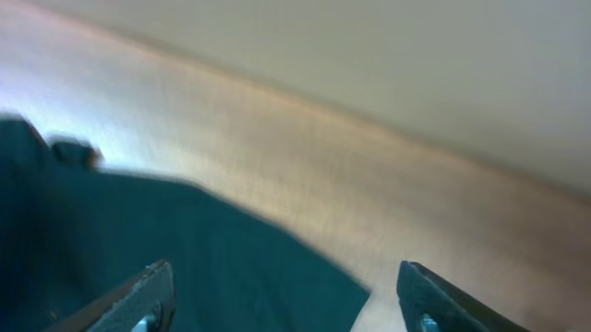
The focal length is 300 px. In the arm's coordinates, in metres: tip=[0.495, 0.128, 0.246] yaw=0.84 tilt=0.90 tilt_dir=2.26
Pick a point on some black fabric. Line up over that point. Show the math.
Black fabric: at (90, 222)
Spot straight below the gripper: (246, 299)
Gap right in the picture ~ -0.172 m
Gap up in the picture ~ 0.072 m
Picture right, in the arm's axes = (cos(yaw), sin(yaw)) = (cos(0.84), sin(0.84)) = (0.667, 0.745)
Picture up, in the arm's axes = (-sin(yaw), cos(yaw)) = (-0.745, 0.667)
Move = gap right * picture right + gap up * picture up = -0.172 * (0.667, 0.745) + 0.072 * (-0.745, 0.667) = (-0.168, -0.080) m
Target = tip + move = (0.495, 0.128) + (-0.168, -0.080) = (0.327, 0.048) m
Length of the move = sqrt((-0.168)**2 + (-0.080)**2) = 0.186 m
Lined up before the move (within 0.02 m)? 0.186 >= 0.02, so no
